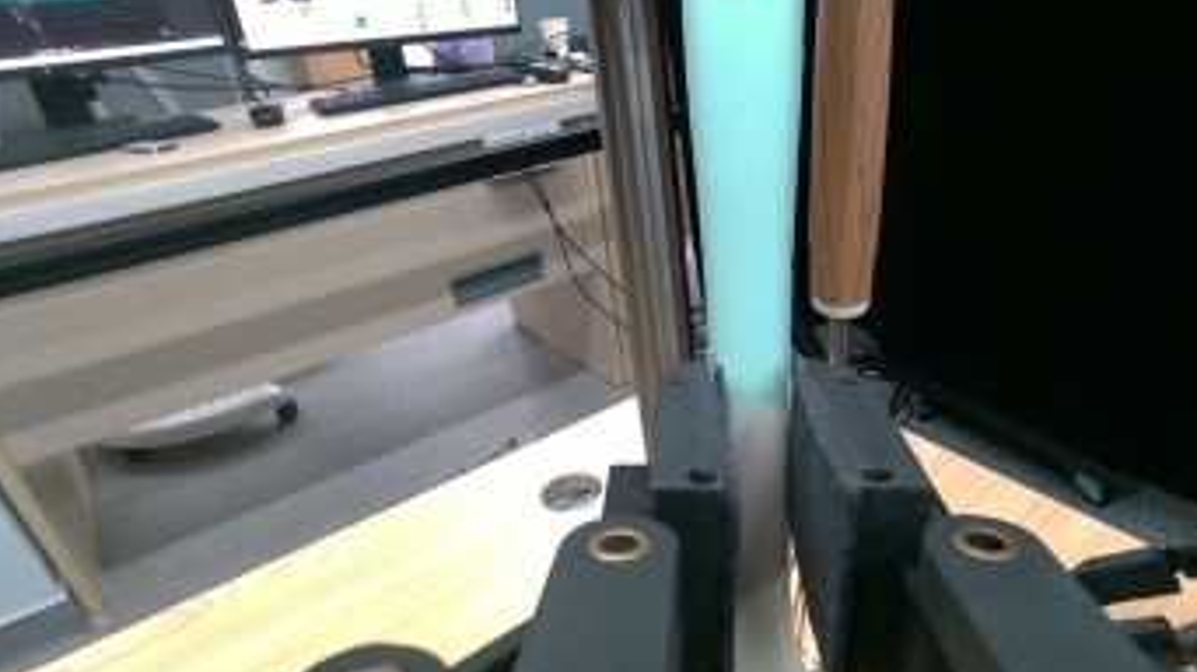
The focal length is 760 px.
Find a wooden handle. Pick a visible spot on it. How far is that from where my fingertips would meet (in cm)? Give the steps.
Where the fingertips would meet: at (745, 425), depth ≈ 11.2 cm
Wooden handle: at (852, 19), depth ≈ 16.5 cm
Forward = object depth − fingertip depth = 16.5 − 11.2 = 5.3 cm
Right of the fingertips ≈ 2.8 cm
Down from the fingertips ≈ -8.6 cm
Straight-line distance = √(forward² + right² + down²) = √(5.3² + 2.8² + (-8.6)²) = 10.5 cm
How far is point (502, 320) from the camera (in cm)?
222.3
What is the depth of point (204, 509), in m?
1.546
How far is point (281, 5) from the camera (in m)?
1.442
